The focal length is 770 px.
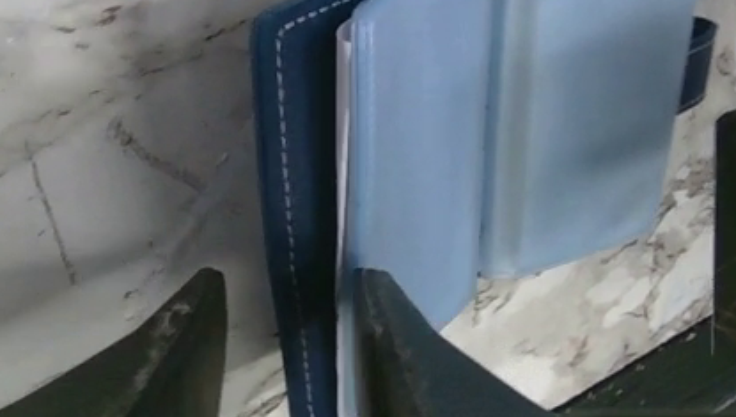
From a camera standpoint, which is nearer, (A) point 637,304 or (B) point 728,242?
(B) point 728,242

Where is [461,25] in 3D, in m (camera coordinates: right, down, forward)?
(0.020, -0.040, 0.168)

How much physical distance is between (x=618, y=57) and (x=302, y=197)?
9.7 cm

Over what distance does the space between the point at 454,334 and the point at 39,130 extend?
0.14 m

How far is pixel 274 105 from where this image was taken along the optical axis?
0.14 meters

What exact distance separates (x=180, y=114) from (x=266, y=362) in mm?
73

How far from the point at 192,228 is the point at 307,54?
4.8cm

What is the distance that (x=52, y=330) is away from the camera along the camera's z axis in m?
0.15

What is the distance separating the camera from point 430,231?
0.597 feet

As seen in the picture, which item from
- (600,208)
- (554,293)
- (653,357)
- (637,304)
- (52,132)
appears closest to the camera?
(52,132)

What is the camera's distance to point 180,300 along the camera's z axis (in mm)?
122

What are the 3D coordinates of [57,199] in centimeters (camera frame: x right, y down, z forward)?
(-5.9, -0.2, 14.3)

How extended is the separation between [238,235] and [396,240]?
0.116 ft

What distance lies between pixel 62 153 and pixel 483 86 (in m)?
0.10

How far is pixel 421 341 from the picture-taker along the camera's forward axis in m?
0.10

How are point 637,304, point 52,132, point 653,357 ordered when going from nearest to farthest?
point 52,132 < point 637,304 < point 653,357

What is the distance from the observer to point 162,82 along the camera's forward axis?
14.6 cm

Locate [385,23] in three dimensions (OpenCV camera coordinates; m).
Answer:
(0.003, -0.034, 0.142)

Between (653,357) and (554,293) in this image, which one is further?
(653,357)

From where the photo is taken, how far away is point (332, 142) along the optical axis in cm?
15.2

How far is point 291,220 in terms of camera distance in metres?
0.15

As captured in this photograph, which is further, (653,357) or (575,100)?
(653,357)

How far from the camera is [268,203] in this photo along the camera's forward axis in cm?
15.1
